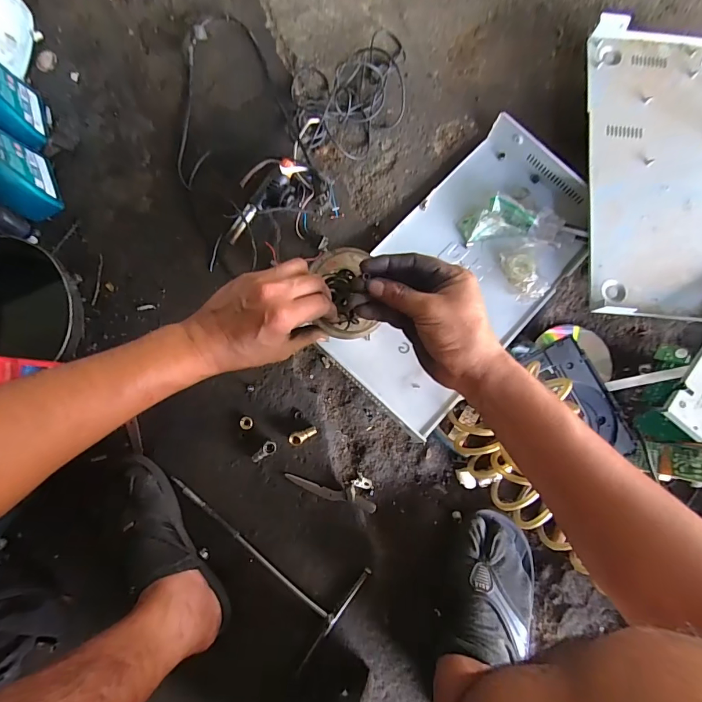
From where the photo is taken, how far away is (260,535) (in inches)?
22.79

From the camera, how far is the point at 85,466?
62.1cm

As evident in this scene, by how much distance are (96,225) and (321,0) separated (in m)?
0.524

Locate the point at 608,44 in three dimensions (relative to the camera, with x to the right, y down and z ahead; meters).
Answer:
(0.376, -0.447, 0.574)

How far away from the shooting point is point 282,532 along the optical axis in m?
0.575

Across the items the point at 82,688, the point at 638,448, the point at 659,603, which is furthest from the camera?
the point at 638,448

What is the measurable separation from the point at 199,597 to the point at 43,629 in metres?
0.287

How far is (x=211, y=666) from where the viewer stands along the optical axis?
600mm

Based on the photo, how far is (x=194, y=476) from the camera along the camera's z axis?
1.954ft

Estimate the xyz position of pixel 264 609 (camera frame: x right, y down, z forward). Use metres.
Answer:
(-0.133, 0.396, 0.603)

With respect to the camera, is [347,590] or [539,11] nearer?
[347,590]

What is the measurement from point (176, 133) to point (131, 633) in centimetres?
68.6

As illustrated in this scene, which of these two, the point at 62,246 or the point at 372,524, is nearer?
the point at 372,524

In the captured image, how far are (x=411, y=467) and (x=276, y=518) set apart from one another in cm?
21.2

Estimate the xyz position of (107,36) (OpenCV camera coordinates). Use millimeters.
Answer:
(-410, -529, 662)

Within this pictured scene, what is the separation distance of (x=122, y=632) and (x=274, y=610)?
0.801 feet

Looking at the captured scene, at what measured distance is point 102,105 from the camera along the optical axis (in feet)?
2.150

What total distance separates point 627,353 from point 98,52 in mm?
981

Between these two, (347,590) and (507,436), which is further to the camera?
(347,590)

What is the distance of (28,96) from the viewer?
25.38 inches

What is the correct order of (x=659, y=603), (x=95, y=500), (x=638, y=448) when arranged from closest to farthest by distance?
(x=659, y=603) < (x=638, y=448) < (x=95, y=500)

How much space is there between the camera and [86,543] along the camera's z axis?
2.051 feet

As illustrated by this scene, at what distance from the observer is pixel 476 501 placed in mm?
566
